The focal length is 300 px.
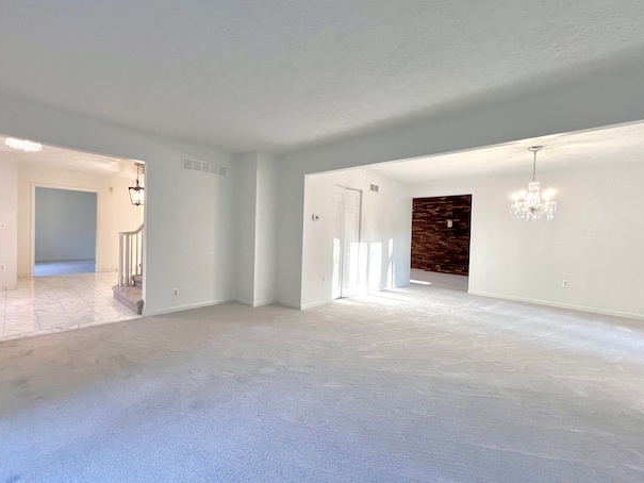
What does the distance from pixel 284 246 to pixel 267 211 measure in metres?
0.70

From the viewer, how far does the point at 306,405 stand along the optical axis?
2.33 m

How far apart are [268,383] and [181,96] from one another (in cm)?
289

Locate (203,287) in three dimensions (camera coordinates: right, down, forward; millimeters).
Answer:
(-2013, 788, 5077)

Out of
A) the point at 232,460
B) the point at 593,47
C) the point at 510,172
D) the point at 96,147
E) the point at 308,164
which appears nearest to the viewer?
the point at 232,460

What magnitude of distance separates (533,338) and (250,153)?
200 inches

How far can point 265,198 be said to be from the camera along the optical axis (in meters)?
5.30

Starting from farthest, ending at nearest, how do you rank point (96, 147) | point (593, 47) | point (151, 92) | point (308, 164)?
point (308, 164) → point (96, 147) → point (151, 92) → point (593, 47)

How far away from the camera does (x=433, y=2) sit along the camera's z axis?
1.73 m

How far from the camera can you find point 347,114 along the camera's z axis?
3392 mm

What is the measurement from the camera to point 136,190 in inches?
240

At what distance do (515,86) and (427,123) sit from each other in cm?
97

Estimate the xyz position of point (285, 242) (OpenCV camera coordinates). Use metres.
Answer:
(-0.66, 0.01, 5.39)

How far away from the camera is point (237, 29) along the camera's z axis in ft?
6.47

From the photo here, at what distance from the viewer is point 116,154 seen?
157 inches

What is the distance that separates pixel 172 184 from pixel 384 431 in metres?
4.29

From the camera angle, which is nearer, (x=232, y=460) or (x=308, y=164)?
(x=232, y=460)

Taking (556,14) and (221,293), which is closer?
(556,14)

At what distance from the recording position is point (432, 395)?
2.56m

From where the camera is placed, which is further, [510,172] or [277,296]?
[510,172]

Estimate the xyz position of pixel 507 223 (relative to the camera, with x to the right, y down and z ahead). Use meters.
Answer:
(4.09, -0.39, 6.74)

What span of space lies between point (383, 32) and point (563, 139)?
3.60 metres

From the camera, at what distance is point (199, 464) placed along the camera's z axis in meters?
1.70
